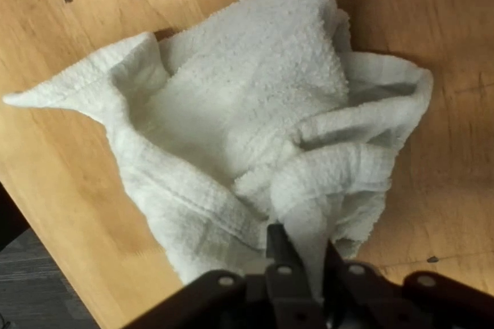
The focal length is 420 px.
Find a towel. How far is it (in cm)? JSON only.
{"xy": [248, 85], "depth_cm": 19.8}
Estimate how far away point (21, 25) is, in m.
0.270
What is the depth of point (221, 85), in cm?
20.3
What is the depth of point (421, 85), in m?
0.187
